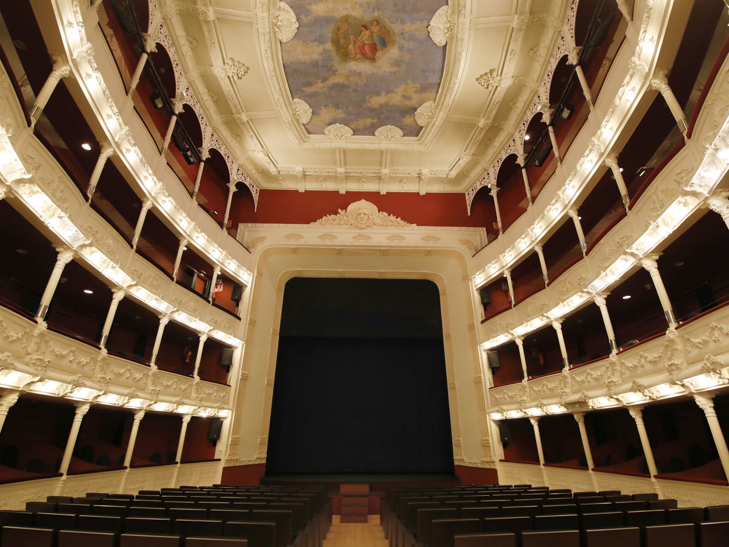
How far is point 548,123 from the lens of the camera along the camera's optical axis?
13380mm

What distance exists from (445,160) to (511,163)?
298cm

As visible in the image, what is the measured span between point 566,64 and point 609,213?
5.12 metres

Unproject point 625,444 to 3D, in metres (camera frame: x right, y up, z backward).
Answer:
(8.43, -5.53, -12.28)

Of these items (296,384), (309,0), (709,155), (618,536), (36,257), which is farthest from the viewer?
(296,384)

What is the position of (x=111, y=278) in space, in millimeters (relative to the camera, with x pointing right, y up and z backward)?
(-6585, -141, -10158)

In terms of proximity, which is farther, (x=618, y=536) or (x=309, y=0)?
(x=309, y=0)

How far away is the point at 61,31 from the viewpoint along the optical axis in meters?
7.76

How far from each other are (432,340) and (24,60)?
20103mm

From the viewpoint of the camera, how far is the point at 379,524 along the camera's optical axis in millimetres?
10712

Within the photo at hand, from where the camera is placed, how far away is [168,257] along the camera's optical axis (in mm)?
15227

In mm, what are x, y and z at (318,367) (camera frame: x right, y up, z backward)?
(-2590, -5320, -21771)

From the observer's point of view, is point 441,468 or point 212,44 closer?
point 212,44

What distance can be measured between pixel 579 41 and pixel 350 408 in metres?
18.9

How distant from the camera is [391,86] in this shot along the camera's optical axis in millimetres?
15093

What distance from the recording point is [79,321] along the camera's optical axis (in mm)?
12630

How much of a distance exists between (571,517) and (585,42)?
12.5 metres

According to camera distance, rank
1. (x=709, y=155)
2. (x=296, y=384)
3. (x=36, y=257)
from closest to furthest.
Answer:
(x=709, y=155) → (x=36, y=257) → (x=296, y=384)

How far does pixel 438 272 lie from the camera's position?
19.0 meters

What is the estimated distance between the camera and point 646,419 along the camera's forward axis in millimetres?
11796

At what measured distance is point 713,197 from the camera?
6.62 meters

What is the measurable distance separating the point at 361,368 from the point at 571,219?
44.8 feet

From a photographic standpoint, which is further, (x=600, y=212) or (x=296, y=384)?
(x=296, y=384)
